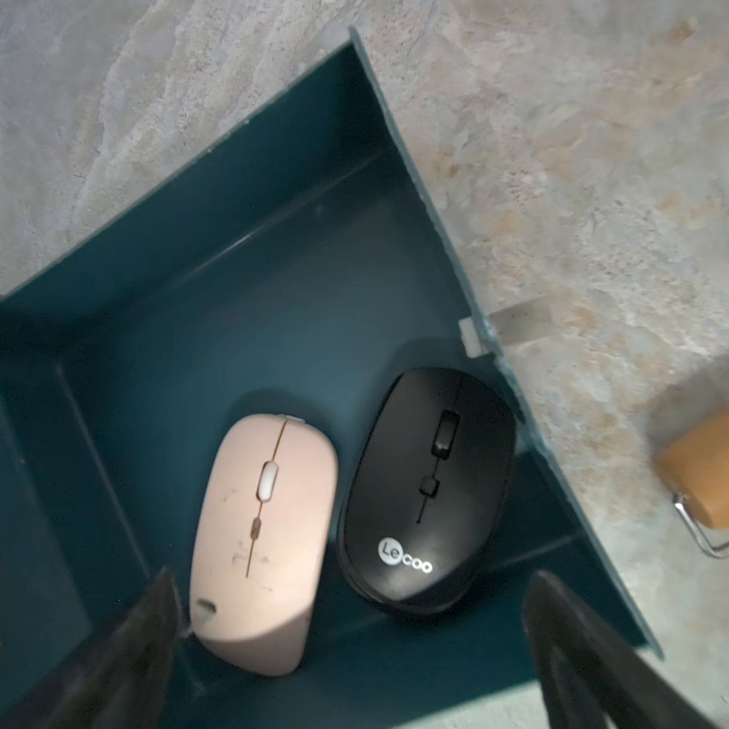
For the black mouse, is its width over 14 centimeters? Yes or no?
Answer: no
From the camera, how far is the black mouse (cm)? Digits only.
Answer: 15.7
